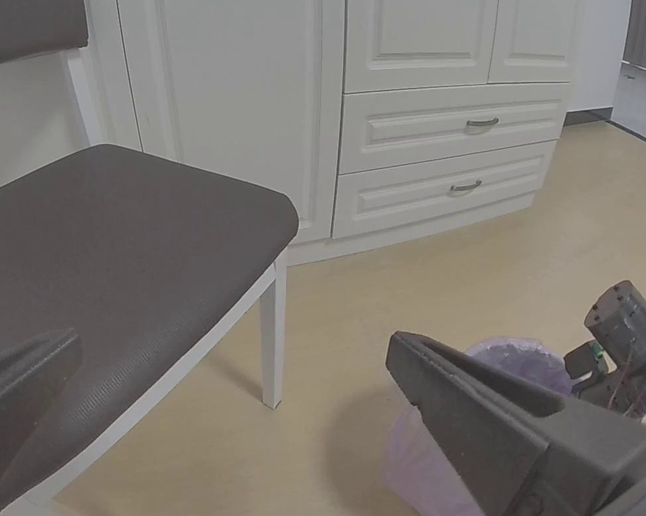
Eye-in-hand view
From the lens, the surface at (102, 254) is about 0.261 m away.
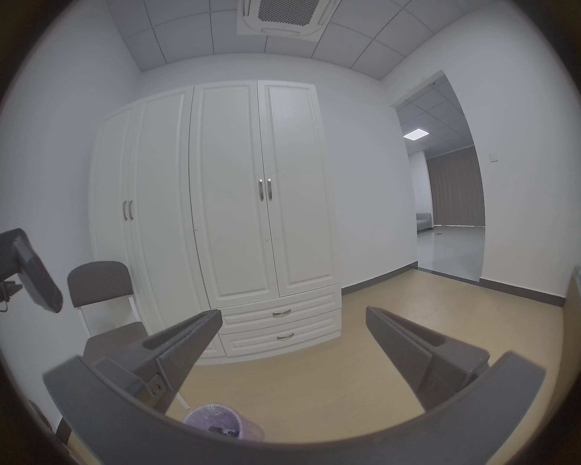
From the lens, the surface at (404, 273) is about 1.807 m away.
